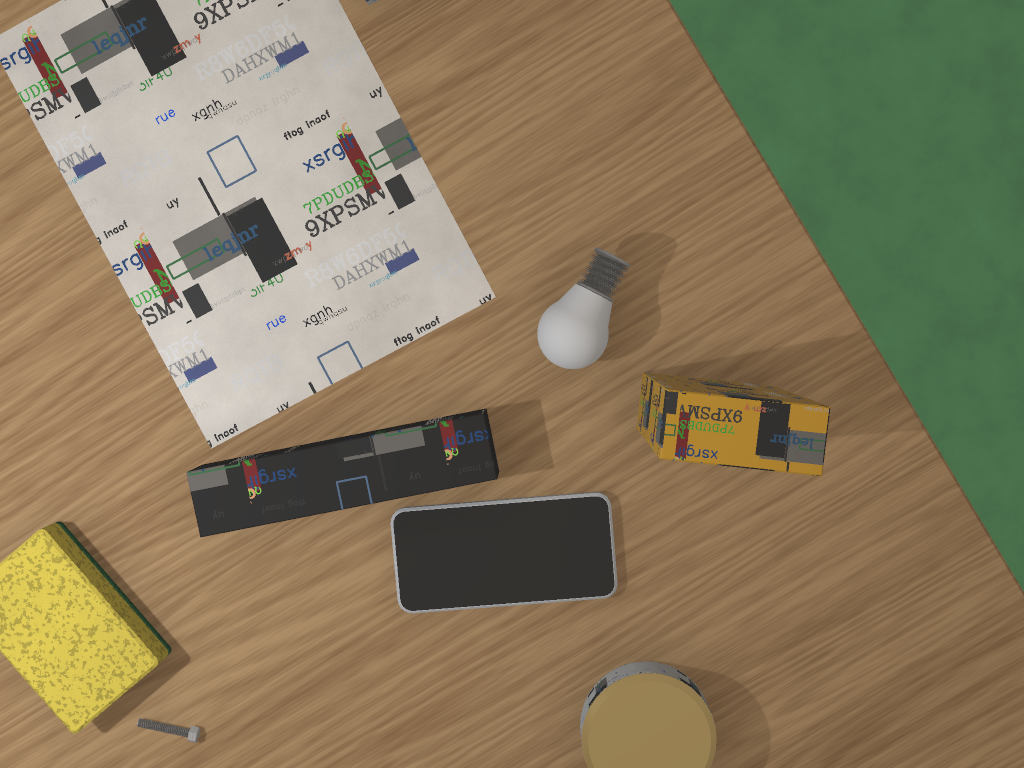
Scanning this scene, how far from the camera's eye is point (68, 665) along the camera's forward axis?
79.6 cm

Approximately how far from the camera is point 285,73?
0.80 meters

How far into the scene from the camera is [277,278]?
809 millimetres

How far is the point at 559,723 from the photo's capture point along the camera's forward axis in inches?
32.40

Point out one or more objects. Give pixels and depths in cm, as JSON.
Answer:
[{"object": "box", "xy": [343, 473], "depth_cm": 77.7}]

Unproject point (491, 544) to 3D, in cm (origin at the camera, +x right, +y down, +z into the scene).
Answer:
(-1.3, 10.3, 80.8)

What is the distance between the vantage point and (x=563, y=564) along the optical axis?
0.81m

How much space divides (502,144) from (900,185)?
77.5cm

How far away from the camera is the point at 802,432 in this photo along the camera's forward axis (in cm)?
64.4

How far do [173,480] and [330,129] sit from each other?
24.9 cm

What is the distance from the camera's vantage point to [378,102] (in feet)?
2.62

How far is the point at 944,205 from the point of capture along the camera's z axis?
1428 mm

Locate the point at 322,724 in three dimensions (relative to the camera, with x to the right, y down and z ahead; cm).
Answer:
(-12.5, 22.4, 82.7)

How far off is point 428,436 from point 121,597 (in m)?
0.23

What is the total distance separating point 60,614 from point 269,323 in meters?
0.23
